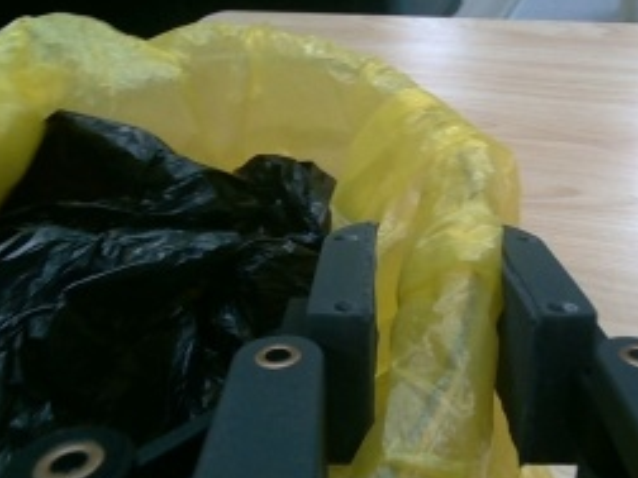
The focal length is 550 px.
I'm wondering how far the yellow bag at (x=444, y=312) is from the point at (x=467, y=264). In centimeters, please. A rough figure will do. About 1 cm.
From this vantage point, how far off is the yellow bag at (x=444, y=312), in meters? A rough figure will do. I'd estimate 0.09 m.
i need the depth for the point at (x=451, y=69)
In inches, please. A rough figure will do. The depth is 18 in.
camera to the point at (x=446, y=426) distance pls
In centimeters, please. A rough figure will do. Depth: 8 cm.
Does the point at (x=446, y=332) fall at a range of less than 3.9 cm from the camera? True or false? False
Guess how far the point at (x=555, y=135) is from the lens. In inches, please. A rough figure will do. Around 14 in.
